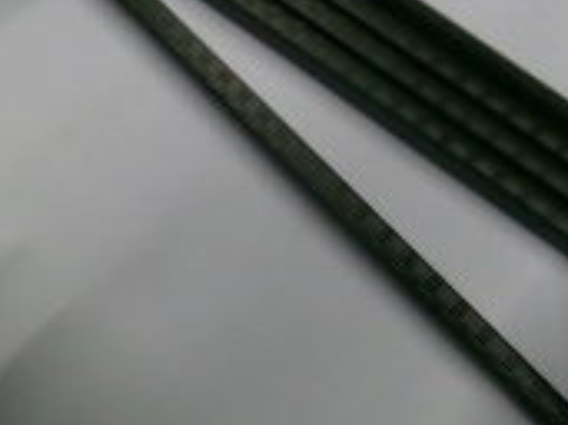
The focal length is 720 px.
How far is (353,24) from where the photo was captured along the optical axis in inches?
5.05

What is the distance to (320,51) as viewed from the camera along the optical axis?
125 mm

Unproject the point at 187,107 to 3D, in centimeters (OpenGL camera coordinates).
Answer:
(-1.6, 1.8, -12.1)

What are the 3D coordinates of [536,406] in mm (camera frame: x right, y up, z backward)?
(35, -27, -102)

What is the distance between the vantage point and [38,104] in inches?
4.68

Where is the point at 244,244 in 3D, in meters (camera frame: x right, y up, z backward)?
(-0.006, -0.005, -0.110)

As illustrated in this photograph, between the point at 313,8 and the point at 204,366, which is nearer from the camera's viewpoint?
the point at 204,366

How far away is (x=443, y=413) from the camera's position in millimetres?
101

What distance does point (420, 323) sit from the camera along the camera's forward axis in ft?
0.351

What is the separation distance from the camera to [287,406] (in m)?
0.100

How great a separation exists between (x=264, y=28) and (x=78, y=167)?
1.59 inches

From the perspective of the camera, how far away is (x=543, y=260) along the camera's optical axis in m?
0.114

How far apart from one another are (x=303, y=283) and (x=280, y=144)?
2.4 centimetres

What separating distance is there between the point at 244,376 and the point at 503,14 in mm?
82

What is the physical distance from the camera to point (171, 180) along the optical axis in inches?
4.50

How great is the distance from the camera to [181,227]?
0.111 m

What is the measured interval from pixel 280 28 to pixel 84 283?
0.183 ft

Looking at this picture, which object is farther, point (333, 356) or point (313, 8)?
point (313, 8)

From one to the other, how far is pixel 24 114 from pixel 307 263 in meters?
0.053
